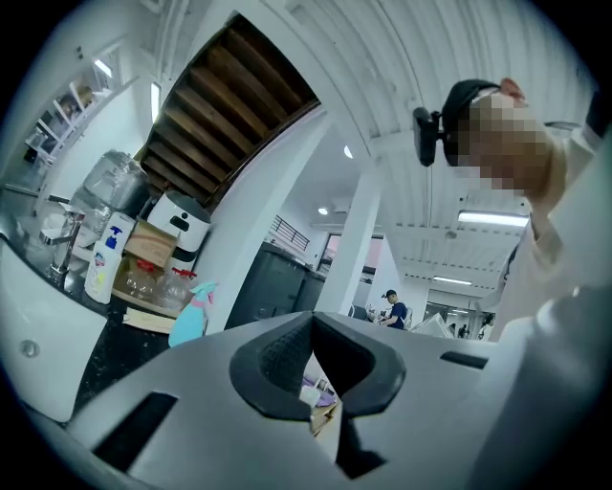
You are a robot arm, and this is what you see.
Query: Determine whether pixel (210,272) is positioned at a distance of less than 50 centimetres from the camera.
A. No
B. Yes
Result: A
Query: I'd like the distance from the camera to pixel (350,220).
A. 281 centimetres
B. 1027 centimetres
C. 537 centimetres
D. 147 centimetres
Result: D
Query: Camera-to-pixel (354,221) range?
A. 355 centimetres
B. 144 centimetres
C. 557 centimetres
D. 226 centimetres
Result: B
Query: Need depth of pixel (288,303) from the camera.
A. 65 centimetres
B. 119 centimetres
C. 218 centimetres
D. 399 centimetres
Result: B
